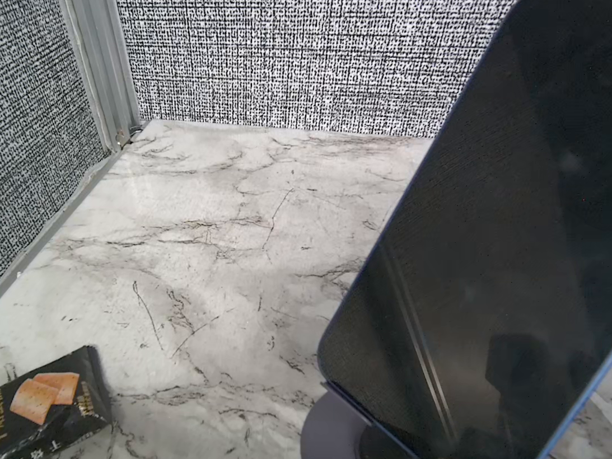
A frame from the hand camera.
### Any idea how far pixel (599, 168) is from the black snack packet located at (26, 426)?
about 23.1 cm

### Estimate the real-world distance between pixel (3, 8) and pixel (29, 177).
about 13.4 cm

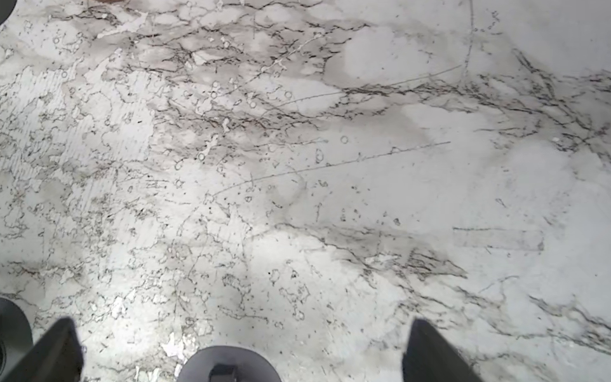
### Any idea how far pixel (44, 178) is from pixel (455, 129)?
about 33.3 cm

### Estimate the real-world distance between pixel (531, 335) and pixel (530, 117).
about 13.9 cm

